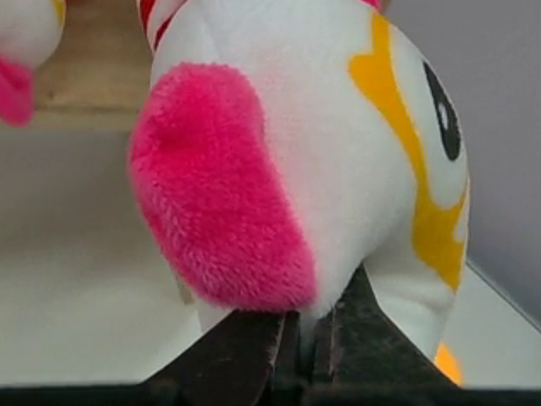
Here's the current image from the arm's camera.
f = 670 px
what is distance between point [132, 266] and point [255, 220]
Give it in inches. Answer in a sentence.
The straight-line distance between point [132, 266] and point [255, 220] is 18.3 inches.

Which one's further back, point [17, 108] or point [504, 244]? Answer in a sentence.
Of point [17, 108] and point [504, 244], the one with the larger depth is point [504, 244].

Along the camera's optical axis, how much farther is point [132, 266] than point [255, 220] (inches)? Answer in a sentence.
The additional distance from the camera to point [132, 266], beyond point [255, 220], is 17.7 inches.

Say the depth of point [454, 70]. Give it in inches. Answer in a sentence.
Along the camera's viewing axis, point [454, 70] is 26.9 inches out.

